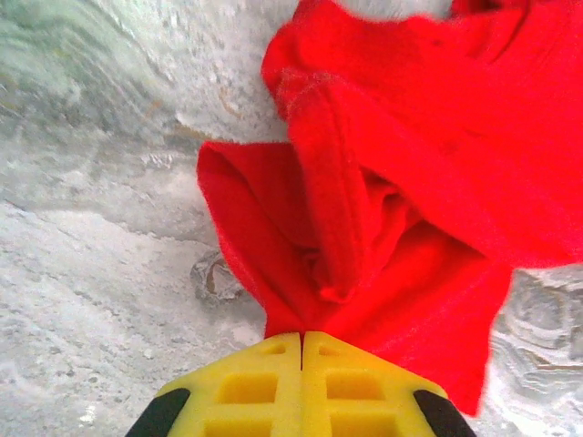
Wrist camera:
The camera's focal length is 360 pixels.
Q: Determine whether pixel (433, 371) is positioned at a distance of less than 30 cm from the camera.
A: Yes
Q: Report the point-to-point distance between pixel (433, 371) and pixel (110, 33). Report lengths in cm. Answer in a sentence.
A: It comes to 20.1 cm.
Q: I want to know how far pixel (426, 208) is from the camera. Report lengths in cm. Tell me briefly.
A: 14.2 cm or so.
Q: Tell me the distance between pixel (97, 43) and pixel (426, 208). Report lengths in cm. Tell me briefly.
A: Around 15.0 cm, point to point.
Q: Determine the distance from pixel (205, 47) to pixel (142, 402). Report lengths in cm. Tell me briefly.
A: Approximately 14.9 cm.
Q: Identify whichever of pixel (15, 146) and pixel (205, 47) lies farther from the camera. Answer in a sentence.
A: Pixel (205, 47) is more distant.
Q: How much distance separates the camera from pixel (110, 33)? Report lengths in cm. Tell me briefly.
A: Depth: 14.6 cm.
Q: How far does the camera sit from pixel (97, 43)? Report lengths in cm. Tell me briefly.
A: Roughly 14.5 cm from the viewpoint.
